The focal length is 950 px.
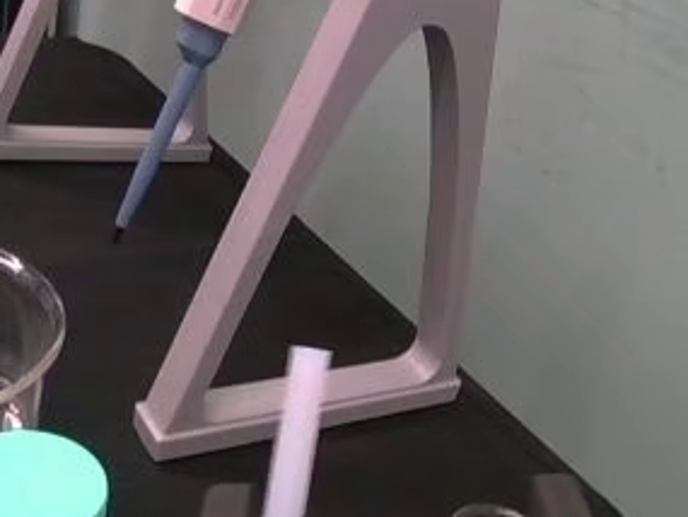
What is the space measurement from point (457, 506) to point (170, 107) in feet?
0.70

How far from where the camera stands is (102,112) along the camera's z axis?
0.72 metres

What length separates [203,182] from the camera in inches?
25.56

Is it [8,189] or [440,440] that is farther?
[8,189]

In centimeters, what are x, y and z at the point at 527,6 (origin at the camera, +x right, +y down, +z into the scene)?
(15.8, -21.8, 80.5)

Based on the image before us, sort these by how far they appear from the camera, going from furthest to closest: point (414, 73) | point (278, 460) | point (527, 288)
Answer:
point (414, 73) → point (527, 288) → point (278, 460)

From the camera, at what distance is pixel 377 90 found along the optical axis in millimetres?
980

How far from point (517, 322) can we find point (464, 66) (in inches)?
19.87

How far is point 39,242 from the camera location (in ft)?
1.74

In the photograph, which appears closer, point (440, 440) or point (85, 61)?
point (440, 440)

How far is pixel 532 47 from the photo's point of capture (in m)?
0.81

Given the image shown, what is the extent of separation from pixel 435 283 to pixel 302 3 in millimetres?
697

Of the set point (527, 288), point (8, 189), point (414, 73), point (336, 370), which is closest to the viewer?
point (336, 370)

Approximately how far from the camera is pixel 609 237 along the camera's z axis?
76.2 cm

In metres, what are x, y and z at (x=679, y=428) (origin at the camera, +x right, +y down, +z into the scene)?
(0.252, 0.127, 0.728)

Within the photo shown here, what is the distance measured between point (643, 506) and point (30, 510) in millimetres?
658

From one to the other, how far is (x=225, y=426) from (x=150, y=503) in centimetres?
4.7

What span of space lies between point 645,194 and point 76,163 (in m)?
0.42

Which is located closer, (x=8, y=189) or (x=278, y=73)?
(x=8, y=189)

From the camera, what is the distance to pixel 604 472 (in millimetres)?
792

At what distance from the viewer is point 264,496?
1.320ft

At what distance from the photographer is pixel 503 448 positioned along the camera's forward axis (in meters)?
0.47

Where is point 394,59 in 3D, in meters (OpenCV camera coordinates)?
(0.051, -0.202, 0.951)
